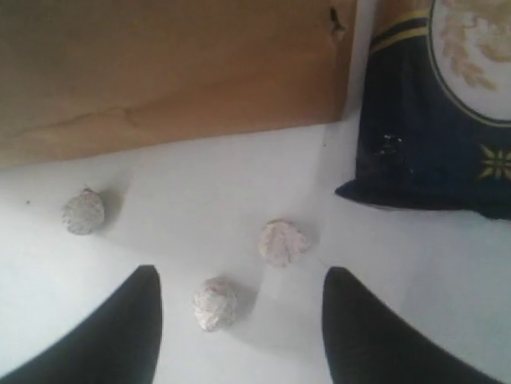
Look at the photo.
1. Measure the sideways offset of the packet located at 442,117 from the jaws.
Right: 6.8 centimeters.
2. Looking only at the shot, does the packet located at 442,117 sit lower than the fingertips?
No.
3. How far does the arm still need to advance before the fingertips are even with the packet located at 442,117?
5.0 centimeters.
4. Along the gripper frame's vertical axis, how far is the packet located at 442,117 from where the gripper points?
Up: 4.6 centimeters.
